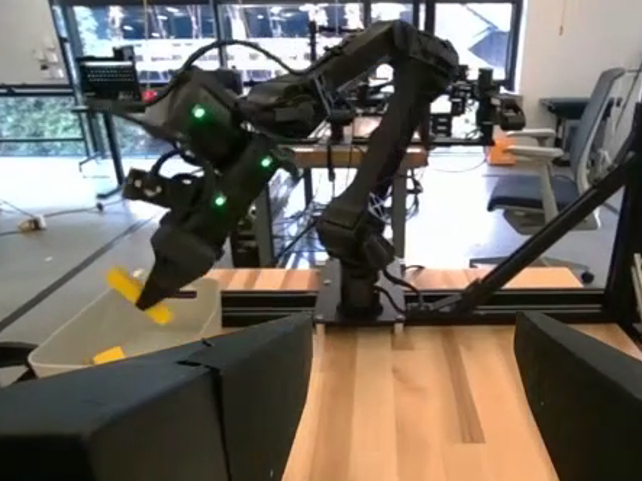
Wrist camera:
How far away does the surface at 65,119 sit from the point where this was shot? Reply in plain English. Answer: The surface at 65,119 sits about 4.29m away.
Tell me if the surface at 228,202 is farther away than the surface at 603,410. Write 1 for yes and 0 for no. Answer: 1
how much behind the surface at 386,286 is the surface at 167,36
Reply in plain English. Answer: 3.31m.
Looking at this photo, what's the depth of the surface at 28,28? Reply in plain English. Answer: I'd estimate 4.04m.
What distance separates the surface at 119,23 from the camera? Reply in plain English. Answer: Roughly 4.00m.
